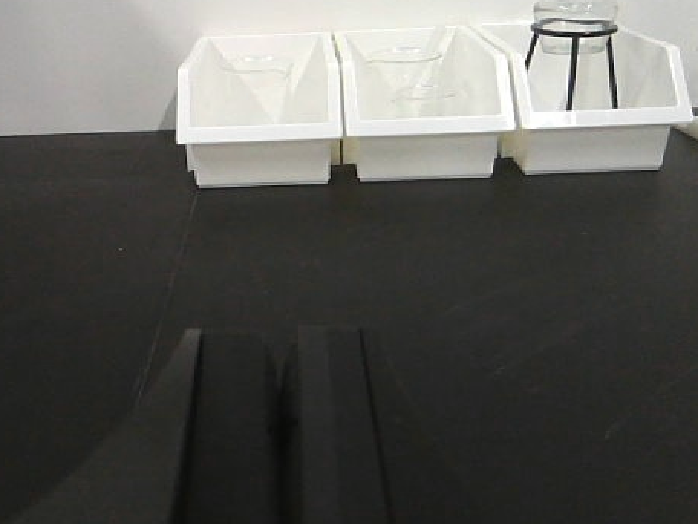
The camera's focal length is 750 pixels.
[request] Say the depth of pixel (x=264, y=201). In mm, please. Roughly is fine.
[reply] 685
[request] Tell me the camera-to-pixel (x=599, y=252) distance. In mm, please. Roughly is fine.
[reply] 590
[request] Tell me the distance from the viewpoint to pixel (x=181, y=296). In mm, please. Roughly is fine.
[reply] 531
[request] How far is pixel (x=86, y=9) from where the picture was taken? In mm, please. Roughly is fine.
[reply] 827
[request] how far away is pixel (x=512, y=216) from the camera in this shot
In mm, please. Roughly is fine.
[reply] 648
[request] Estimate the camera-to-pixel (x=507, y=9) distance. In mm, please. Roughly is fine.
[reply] 869
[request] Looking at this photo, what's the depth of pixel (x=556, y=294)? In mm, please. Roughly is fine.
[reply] 532
